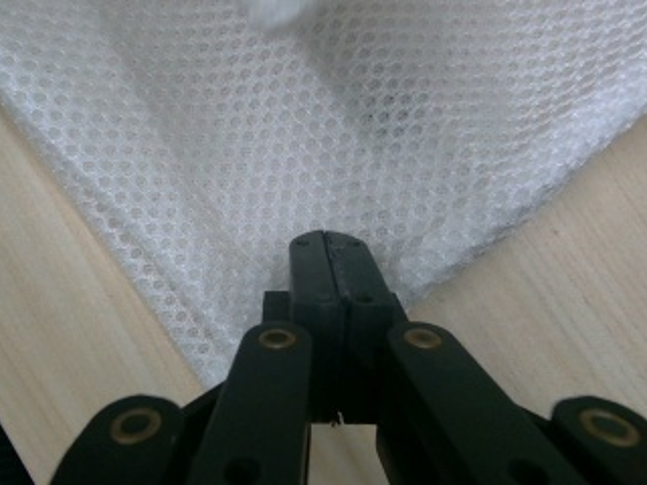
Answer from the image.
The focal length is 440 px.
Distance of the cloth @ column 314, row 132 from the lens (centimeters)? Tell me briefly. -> I'd say 10.3 cm.
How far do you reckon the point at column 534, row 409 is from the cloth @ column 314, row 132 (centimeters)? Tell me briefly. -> That's roughly 8.8 cm.
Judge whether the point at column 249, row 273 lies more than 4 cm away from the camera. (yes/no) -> Yes.
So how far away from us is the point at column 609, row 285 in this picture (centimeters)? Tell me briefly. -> About 11.6 cm from the camera.
